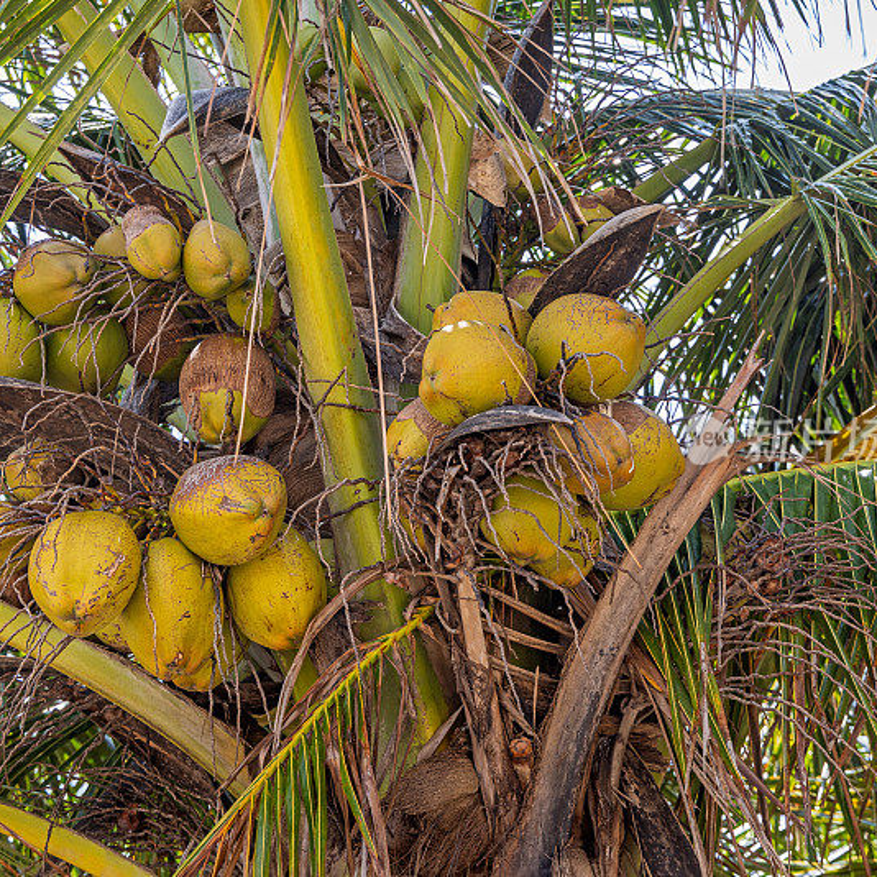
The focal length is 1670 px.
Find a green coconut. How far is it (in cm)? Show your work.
Position in the image: (86, 355)
Opposite edges: (46, 373), (127, 337)
Apparent size = √((127 - 46)² + (373 - 337)²) = 89 px
True size ≈ 15.5 cm
Depth = focal length · true size / apparent size = 1670 · 15.5 / 89 = 290.8 cm
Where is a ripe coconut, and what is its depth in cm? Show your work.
Position in the image: (171, 611)
Opposite edges: (168, 677), (174, 539)
Apparent size = √((174 - 168)² + (677 - 539)²) = 138 px
True size ≈ 22.4 cm
Depth = focal length · true size / apparent size = 1670 · 22.4 / 138 = 271.1 cm
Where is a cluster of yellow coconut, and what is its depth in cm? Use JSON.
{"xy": [158, 564], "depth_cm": 268.5}
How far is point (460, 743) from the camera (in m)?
2.936
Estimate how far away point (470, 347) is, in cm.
254.7
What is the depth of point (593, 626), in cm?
281.8
